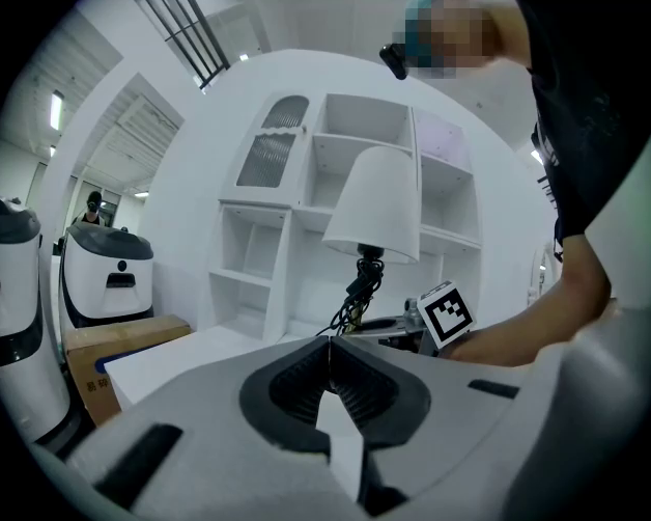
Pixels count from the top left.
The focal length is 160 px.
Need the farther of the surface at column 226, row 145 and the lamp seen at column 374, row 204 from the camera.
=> The surface at column 226, row 145 lies farther out.
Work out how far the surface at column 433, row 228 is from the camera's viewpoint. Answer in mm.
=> I'd say 441 millimetres.
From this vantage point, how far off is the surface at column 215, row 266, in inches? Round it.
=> It's 20 inches away.
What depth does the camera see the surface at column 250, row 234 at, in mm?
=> About 710 millimetres from the camera.
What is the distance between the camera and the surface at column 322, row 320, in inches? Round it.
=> Looks like 27 inches.
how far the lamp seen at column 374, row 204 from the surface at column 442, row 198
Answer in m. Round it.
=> Best guess: 0.77 metres.
